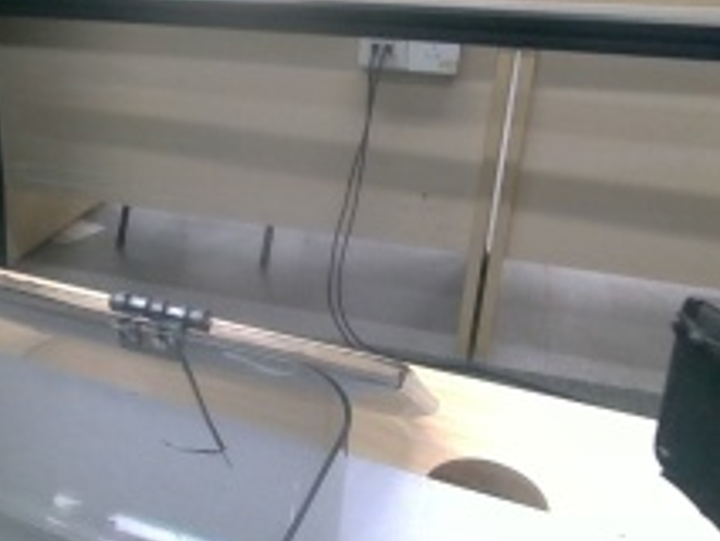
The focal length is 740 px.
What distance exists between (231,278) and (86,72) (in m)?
0.62

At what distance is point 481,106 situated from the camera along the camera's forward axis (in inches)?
52.29

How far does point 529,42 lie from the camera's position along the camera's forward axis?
92.2 cm

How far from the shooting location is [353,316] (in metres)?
1.70

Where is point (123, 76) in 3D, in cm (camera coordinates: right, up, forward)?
(-48.3, 39.9, 144.4)

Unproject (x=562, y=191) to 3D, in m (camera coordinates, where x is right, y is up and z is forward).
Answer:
(0.350, 0.141, 1.381)

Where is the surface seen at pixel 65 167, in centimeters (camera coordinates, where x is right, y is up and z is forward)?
(-66.6, 23.5, 158.2)

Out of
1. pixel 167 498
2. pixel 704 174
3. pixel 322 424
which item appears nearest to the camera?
pixel 322 424

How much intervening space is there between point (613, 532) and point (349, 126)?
117.0cm

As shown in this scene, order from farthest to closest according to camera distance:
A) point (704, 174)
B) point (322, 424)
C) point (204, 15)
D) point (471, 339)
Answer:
point (471, 339)
point (704, 174)
point (204, 15)
point (322, 424)

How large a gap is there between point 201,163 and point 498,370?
2.430 feet

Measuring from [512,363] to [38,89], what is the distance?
1.16 meters

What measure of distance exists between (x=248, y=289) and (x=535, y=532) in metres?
1.55

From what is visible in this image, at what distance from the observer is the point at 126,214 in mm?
2083

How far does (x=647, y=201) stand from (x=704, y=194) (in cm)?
8.4

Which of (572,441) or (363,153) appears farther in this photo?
(363,153)

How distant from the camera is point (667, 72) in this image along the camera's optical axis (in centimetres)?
125.3

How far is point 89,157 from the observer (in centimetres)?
155.4

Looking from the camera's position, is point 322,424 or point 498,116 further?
point 498,116

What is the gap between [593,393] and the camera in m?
1.52

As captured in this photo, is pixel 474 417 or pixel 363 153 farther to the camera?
pixel 363 153

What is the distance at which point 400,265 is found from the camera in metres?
1.91

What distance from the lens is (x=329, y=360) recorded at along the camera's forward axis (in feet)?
0.65
